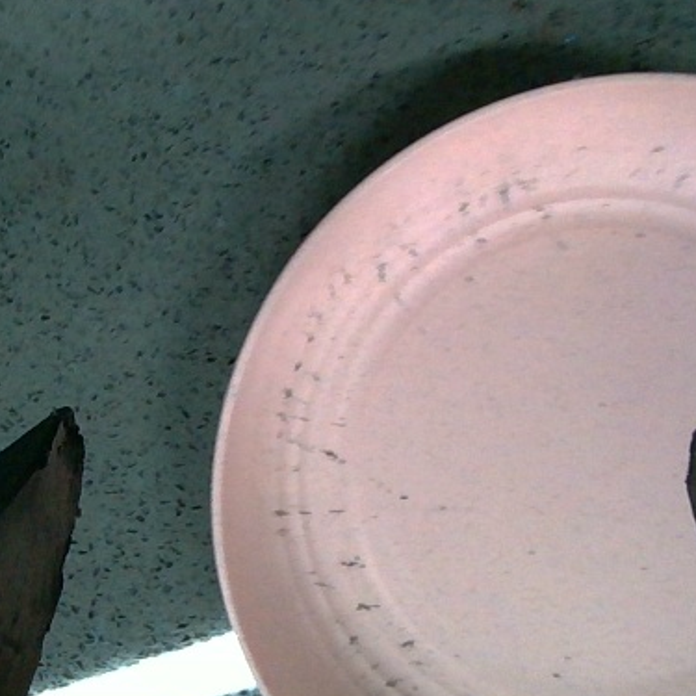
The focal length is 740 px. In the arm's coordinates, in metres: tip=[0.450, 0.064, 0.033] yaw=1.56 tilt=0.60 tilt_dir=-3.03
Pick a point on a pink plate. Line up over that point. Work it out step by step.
Pink plate: at (581, 420)
Going straight down, the gripper lands at: (374, 382)
Offset right in the picture ≈ 0.062 m
Offset up in the picture ≈ -0.010 m
Picture right, in the arm's axes = (cos(yaw), sin(yaw)) = (cos(1.56), sin(1.56)) = (0.011, 1.000)
Picture up, in the arm's axes = (-sin(yaw), cos(yaw)) = (-1.000, 0.011)
Move = offset right × picture right + offset up × picture up = 0.062 × (0.011, 1.000) + (-0.010) × (-1.000, 0.011) = (0.011, 0.062) m
Goal = tip + move = (0.450, 0.064) + (0.011, 0.062) = (0.461, 0.126) m
Distance to move = √(0.011² + 0.062²) = 0.063 m
Lined up already (within 0.02 m)? 0.063 ≥ 0.02, so no
